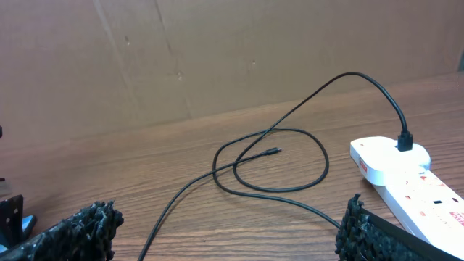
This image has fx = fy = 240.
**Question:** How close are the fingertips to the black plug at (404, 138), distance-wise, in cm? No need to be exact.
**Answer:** 27 cm

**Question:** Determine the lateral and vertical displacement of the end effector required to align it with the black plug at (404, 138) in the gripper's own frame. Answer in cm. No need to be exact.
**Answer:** 20 cm right, then 5 cm down

